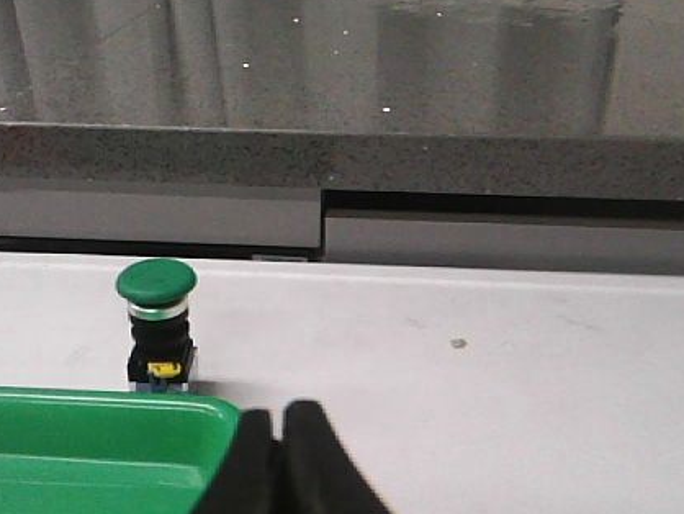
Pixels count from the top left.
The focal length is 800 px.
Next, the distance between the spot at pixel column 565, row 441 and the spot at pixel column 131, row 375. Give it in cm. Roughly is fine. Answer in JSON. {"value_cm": 21}
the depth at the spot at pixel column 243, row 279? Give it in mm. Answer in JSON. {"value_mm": 535}
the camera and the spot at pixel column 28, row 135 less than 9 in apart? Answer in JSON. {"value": false}
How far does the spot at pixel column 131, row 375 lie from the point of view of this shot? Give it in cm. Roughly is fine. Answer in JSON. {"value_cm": 39}
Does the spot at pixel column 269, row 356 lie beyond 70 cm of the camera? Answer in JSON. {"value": false}
